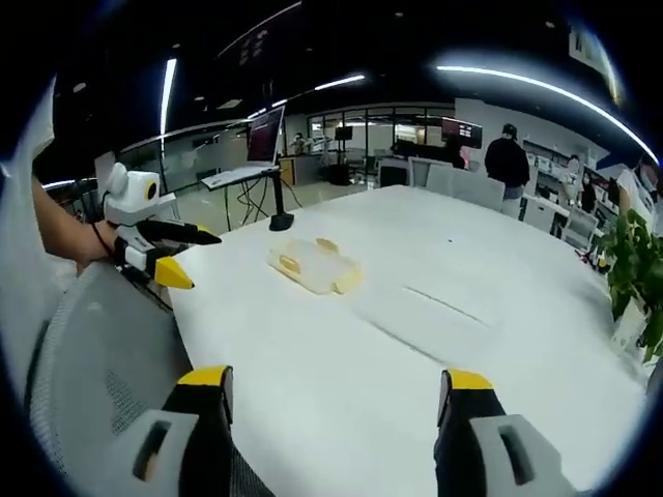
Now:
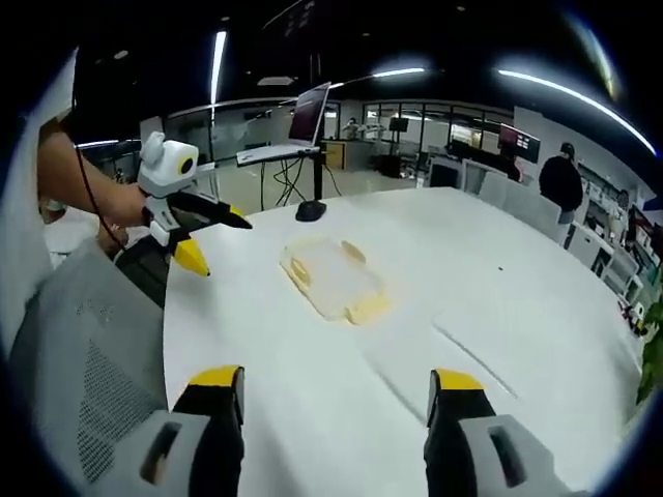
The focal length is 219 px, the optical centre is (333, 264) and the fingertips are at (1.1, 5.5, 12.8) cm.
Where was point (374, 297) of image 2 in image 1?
[352, 274]
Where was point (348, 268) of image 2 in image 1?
[326, 257]
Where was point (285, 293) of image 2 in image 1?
[276, 283]
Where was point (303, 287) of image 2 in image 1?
[294, 275]
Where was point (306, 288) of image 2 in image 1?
[297, 275]
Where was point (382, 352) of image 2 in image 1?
[367, 307]
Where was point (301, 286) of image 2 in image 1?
[292, 275]
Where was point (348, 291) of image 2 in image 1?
[330, 273]
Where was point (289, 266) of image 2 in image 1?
[278, 263]
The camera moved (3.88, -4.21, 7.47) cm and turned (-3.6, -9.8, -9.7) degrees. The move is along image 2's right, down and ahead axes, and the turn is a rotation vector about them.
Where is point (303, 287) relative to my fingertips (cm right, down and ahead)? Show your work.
Match in image 1: (294, 275)
Lens distortion: small
With the camera's turn undone = (294, 275) rotated by (3.6, 9.8, 9.7) degrees = (332, 258)
Parallax in x = 332 − 303 = 29 px
Pixels from centre = 332 − 333 = -1 px
Depth = (focal length × move right − pixels from centre × move ahead) ÷ parallax = (219 × 3.88 − (-1) × 7.47) ÷ 29 = (849.72 − (-7.47)) ÷ 29 = 857.19 ÷ 29 = 29.6 cm
Right of the camera = (x − centre x) × depth ÷ focal length = (303 − 333) × 29.6 ÷ 219 = -4.1 cm
Down from the camera = (y − centre y) × depth ÷ focal length = (287 − 264) × 29.6 ÷ 219 = 3.1 cm
From the fingertips = (right, down, depth) − fingertips = (-4.1, 3.1, 29.6) − (1.1, 5.5, 12.8) = (-5.2, -2.4, 16.8) cm
Is that point where the fingertips would close? no
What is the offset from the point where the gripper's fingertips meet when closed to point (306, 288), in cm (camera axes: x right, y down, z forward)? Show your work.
Match in image 1: (297, 275)
Lens distortion: small
With the camera's turn undone = (297, 275) rotated by (3.6, 9.8, 9.7) degrees = (334, 258)
Parallax in y = 258 − 288 = -30 px
Pixels from centre = 258 − 264 = -6 px
Depth = (focal length × move down − pixels from centre × move ahead) ÷ parallax = (219 × (-4.21) − (-6) × 7.47) ÷ (-30) = (-921.99 − (-44.82)) ÷ (-30) = -877.17 ÷ (-30) = 29.2 cm
Right of the camera = (x − centre x) × depth ÷ focal length = (306 − 333) × 29.2 ÷ 219 = -3.6 cm
Down from the camera = (y − centre y) × depth ÷ focal length = (288 − 264) × 29.2 ÷ 219 = 3.2 cm
From the fingertips = (right, down, depth) − fingertips = (-3.6, 3.2, 29.2) − (1.1, 5.5, 12.8) = (-4.7, -2.3, 16.4) cm
Is that point where the fingertips would close? no
